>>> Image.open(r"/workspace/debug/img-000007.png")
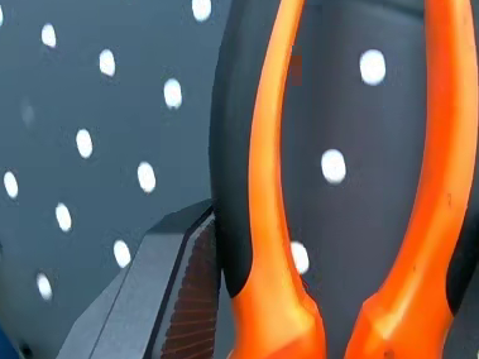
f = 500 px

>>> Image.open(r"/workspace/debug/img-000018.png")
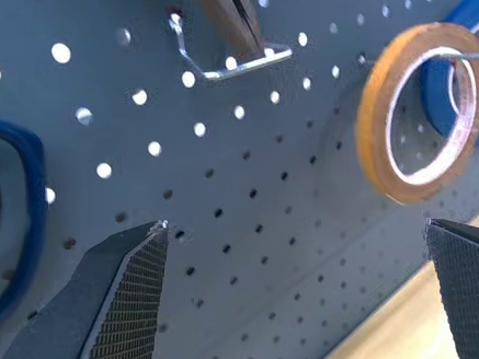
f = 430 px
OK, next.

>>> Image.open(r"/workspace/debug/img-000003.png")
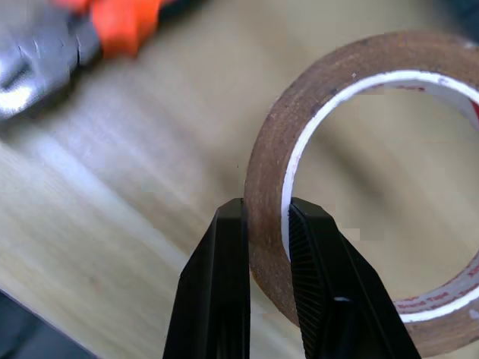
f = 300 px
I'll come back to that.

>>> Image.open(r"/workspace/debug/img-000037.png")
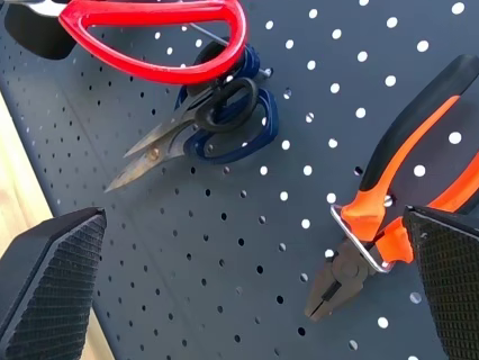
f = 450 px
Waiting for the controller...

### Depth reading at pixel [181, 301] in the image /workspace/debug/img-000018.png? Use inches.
9.2 in.

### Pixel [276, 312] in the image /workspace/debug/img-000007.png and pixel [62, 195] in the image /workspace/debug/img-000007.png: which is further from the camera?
Pixel [62, 195] in the image /workspace/debug/img-000007.png.

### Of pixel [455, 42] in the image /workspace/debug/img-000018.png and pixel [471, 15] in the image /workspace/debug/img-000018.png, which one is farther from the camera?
Pixel [471, 15] in the image /workspace/debug/img-000018.png.

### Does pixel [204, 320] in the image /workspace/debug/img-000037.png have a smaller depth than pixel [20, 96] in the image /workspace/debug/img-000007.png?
No.

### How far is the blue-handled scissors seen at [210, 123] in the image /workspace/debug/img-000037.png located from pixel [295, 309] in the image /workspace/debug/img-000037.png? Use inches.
5.1 in.

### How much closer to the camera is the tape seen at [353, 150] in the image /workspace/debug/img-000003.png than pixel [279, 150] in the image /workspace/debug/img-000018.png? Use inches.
2.4 in.

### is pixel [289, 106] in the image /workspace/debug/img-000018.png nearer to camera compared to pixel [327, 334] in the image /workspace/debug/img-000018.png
Yes.

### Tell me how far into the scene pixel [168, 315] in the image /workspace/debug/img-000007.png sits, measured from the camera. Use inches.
2.6 in.

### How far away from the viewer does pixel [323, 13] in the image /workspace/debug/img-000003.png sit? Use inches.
7.0 in.

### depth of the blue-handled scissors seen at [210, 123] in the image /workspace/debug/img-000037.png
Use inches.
11.2 in.

